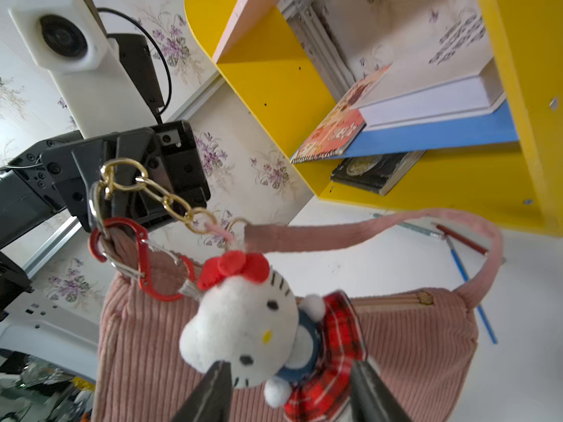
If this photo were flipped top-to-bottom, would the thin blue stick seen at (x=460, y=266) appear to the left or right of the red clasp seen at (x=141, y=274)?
right
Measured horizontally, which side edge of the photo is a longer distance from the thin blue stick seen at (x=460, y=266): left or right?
left
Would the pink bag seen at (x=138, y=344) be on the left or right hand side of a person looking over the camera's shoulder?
left
